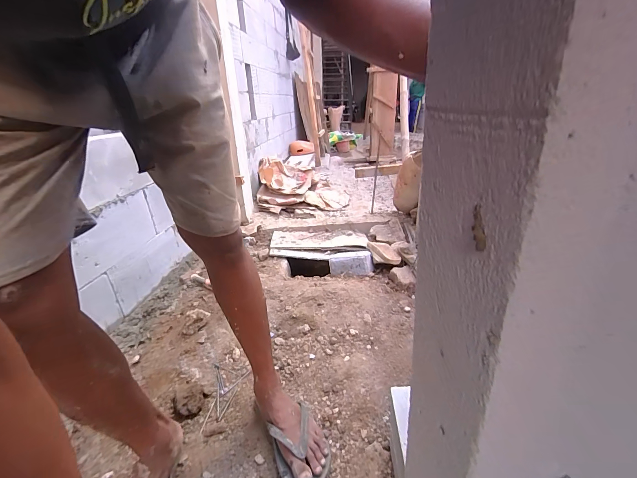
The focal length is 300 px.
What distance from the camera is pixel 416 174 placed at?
62.50 inches

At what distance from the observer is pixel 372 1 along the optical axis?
0.958 ft

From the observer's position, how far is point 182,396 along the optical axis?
0.737 meters

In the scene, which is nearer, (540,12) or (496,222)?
(540,12)

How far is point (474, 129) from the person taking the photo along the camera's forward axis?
0.136m

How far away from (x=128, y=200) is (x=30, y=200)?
801 millimetres

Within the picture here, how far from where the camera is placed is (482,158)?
0.133 meters

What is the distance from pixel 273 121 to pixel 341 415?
2416 mm

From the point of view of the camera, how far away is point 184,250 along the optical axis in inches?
53.93

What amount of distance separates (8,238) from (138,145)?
193 millimetres

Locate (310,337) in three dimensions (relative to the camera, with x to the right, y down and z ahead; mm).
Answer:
(-27, 318, 963)

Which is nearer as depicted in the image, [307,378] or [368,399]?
[368,399]

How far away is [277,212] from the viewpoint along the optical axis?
201.9 cm

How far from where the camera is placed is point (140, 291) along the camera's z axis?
1.119m

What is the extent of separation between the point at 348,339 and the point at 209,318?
495mm

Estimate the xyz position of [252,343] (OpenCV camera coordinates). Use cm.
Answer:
(-14.4, 22.7, 65.1)

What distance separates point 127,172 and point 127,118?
0.759m

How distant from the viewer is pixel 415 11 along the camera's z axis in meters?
0.263

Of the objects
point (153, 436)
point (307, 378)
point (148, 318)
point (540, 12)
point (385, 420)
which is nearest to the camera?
point (540, 12)

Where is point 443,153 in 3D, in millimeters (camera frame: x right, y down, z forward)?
(69, -47, 166)

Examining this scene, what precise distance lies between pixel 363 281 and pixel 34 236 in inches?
43.71

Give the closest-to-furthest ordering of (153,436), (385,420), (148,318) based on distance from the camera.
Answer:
(153,436) → (385,420) → (148,318)

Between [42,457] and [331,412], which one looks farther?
[331,412]
